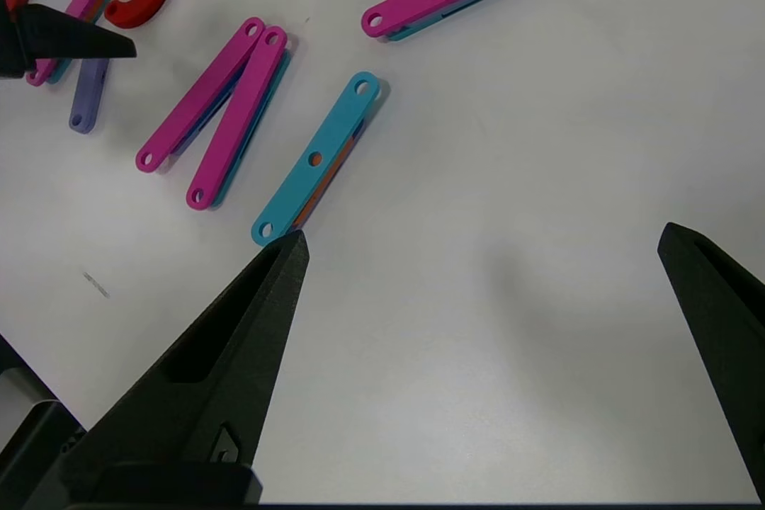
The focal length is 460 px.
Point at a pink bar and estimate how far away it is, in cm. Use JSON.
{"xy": [257, 75], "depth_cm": 29.3}
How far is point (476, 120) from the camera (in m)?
0.256
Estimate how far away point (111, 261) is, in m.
0.315
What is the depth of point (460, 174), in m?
0.252
